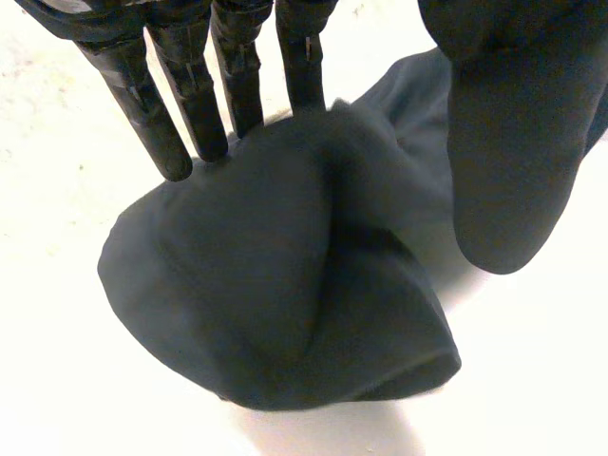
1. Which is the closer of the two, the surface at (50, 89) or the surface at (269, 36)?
surface at (50, 89)
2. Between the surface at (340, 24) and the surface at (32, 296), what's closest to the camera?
surface at (32, 296)
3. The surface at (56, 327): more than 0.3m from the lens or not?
yes
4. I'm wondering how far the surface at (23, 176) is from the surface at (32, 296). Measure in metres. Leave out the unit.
0.206
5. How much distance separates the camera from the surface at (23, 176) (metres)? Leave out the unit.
0.590
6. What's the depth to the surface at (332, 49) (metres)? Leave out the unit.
0.782
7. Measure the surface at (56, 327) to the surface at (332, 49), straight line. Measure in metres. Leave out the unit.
0.699
